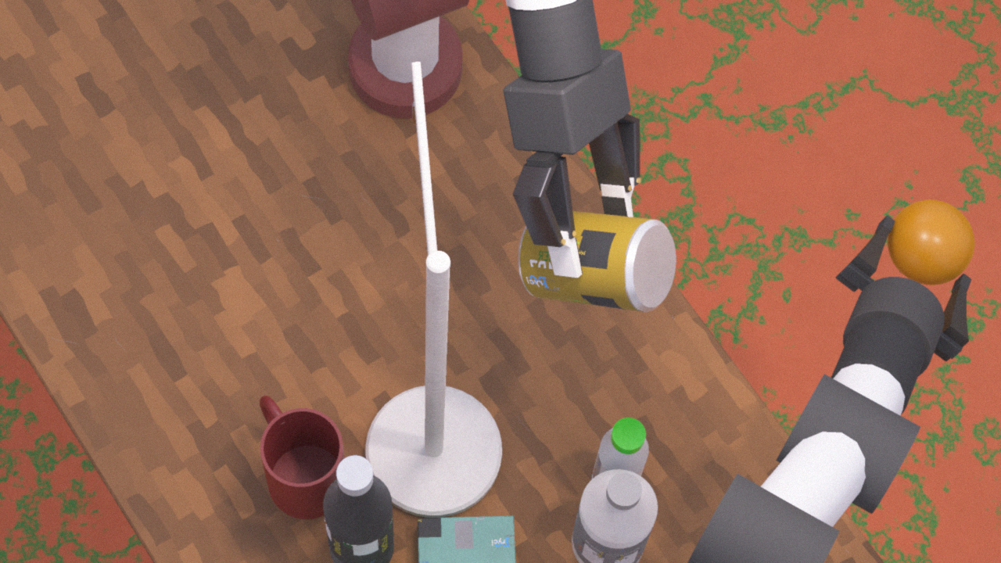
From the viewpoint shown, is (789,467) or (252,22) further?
(252,22)

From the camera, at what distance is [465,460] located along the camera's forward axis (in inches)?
76.48

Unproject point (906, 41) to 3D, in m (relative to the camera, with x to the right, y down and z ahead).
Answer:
(0.582, -0.343, 2.954)

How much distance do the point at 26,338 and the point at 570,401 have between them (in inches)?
20.75

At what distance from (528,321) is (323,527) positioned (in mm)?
284

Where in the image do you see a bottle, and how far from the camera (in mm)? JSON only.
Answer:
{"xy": [614, 518], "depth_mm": 1794}

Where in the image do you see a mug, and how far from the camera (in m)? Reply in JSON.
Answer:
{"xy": [299, 457], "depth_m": 1.948}

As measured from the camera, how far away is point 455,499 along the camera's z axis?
6.324 feet

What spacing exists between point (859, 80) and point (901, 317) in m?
1.189

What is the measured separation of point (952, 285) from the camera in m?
2.811

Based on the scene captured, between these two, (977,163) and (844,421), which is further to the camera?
(977,163)

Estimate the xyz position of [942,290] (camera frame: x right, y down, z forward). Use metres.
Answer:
(0.602, 0.012, 2.807)

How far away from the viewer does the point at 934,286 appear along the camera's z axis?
280.9 centimetres

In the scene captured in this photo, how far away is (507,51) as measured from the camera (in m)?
2.924

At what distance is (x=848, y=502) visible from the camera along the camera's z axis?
165.5cm

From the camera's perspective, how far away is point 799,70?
292.9cm

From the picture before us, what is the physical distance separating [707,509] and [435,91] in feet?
1.629

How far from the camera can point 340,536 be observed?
5.871ft

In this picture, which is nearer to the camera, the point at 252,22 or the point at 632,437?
the point at 632,437
